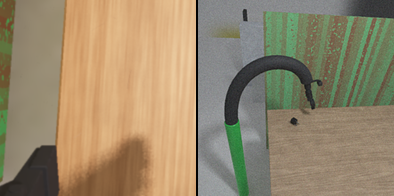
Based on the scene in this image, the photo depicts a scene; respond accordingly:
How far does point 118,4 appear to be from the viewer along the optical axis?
0.227m

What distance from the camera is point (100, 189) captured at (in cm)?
23.2

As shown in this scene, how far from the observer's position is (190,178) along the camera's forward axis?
22.7 centimetres

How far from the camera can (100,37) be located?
0.751 ft

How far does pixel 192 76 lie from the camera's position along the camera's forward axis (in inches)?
8.84

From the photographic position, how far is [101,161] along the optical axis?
23.2cm
